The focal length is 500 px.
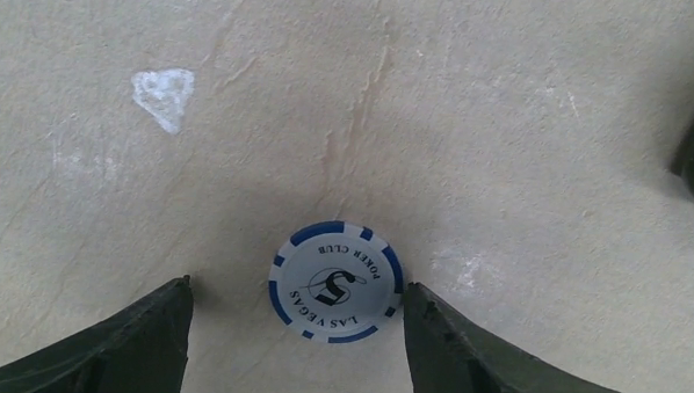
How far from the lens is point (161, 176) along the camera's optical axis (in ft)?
0.45

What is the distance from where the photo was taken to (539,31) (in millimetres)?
131

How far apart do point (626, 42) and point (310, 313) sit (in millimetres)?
114

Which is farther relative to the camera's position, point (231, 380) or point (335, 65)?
point (231, 380)

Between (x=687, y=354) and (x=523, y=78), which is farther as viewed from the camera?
(x=687, y=354)

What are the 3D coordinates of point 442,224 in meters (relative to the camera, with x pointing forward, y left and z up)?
(0.146, -0.027, -0.008)

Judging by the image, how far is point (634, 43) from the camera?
133 millimetres

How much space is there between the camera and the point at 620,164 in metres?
0.14

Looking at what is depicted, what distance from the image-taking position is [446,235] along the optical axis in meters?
0.15

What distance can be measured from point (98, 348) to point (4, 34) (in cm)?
9.0

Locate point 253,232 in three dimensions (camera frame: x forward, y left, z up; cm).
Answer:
(14.4, 2.7, -1.1)

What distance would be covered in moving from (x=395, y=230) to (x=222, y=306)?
0.06 metres

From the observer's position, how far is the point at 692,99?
0.453 feet

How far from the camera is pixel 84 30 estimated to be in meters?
0.13

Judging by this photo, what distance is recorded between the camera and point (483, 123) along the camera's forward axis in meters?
0.14

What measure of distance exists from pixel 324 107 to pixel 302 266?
0.05 meters

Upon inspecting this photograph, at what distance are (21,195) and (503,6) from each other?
14.1cm

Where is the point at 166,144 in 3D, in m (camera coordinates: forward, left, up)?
(0.135, 0.050, 0.014)

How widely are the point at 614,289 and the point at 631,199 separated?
2.9 cm

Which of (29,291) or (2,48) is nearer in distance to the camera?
(2,48)

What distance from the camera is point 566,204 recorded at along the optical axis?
14.6 cm
